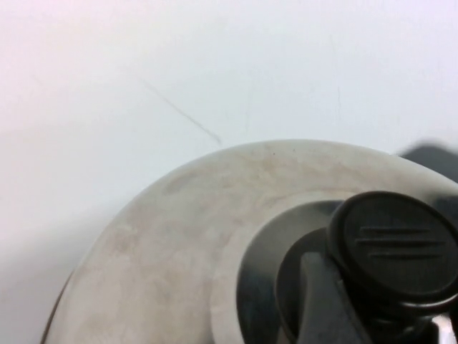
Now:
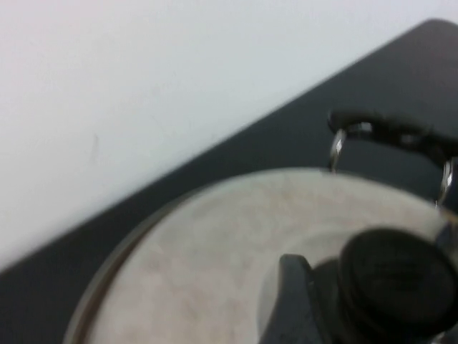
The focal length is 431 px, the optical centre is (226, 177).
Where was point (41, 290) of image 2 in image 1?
out of view
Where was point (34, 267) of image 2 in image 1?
out of view
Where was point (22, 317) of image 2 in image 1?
out of view
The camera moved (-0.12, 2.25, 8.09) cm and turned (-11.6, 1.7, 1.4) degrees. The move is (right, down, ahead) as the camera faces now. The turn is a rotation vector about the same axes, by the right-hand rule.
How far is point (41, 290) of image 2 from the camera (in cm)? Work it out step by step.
Match in image 1: out of view, so can't triangulate
Depth by eye: about 36.7 cm
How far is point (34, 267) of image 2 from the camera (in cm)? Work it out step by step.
Match in image 1: out of view, so can't triangulate
Depth by eye: about 38.3 cm
